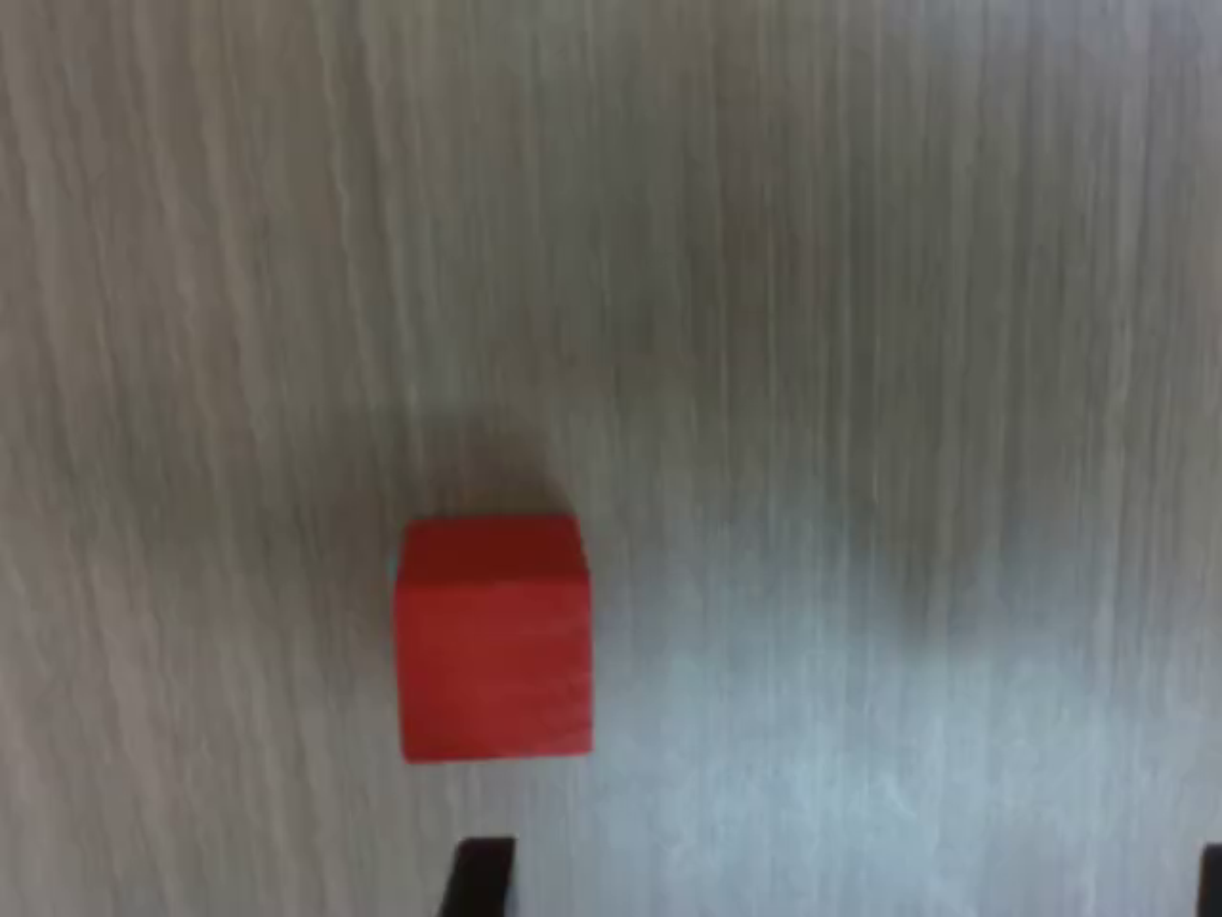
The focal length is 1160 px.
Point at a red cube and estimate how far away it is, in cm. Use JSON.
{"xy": [493, 650], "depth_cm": 14.7}
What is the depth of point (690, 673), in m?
0.179
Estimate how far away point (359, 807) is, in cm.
17.9
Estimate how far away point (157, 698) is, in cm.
17.1
